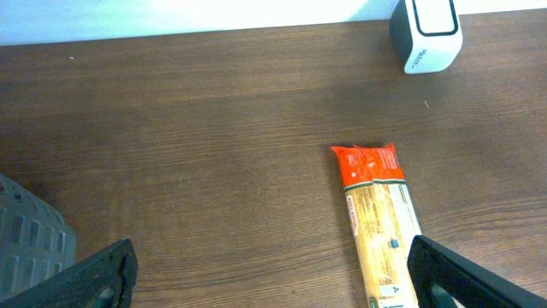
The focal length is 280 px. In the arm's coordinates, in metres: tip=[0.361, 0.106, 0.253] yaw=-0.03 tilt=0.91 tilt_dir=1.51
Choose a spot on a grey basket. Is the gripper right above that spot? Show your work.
Grey basket: pixel (37, 235)
Going straight down, the gripper lands at: (262, 280)
Offset right in the image ~ -0.214 m
Offset up in the image ~ 0.032 m
Image right, in the arm's axes = (cos(yaw), sin(yaw)) = (cos(-0.03), sin(-0.03)) = (1.000, -0.030)
Image up, in the arm's axes = (-sin(yaw), cos(yaw)) = (0.030, 1.000)
Move = offset right * image right + offset up * image up = -0.214 * (1.000, -0.030) + 0.032 * (0.030, 1.000) = (-0.213, 0.038) m
Target = tip + move = (0.361, 0.106) + (-0.213, 0.038) = (0.148, 0.144) m
Length of the move = sqrt((-0.213)**2 + 0.038**2) = 0.216 m
Lined up (within 0.02 m)? 0.216 >= 0.02, so no
